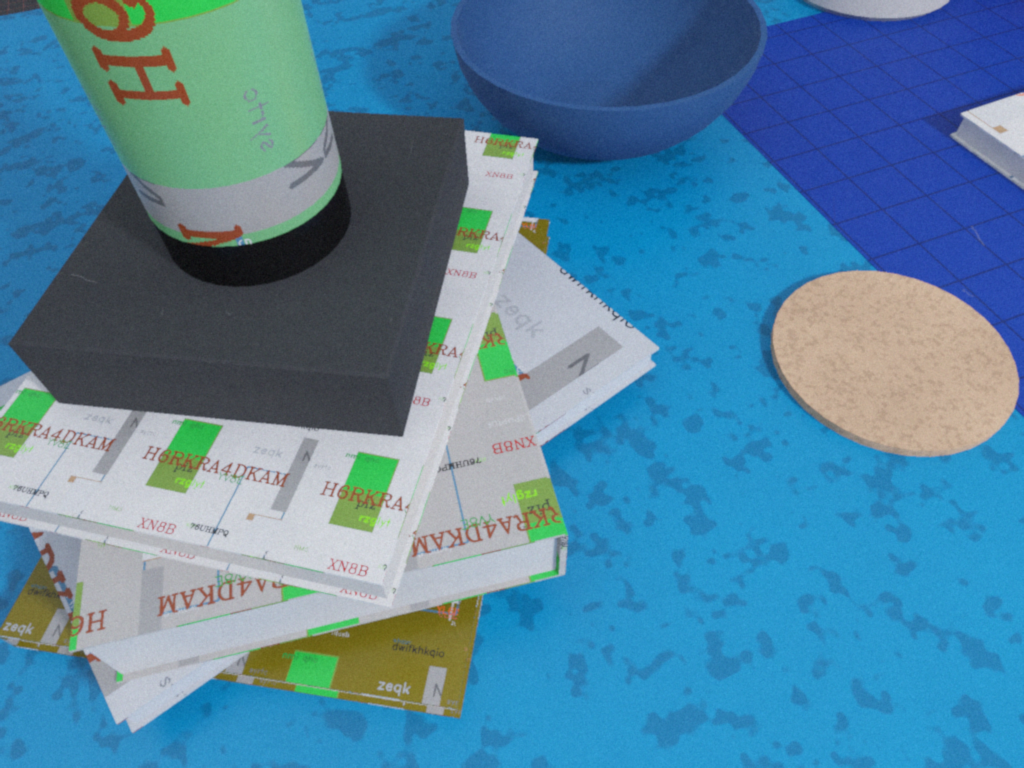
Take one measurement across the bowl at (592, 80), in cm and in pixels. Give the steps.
Actual span ≈ 13.0 cm
Endpoints: (467, 80), (748, 80)
Apparent span = 748 - 467 = 281 px
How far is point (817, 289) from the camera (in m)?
0.328
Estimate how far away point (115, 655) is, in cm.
20.6
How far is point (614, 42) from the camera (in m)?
0.437
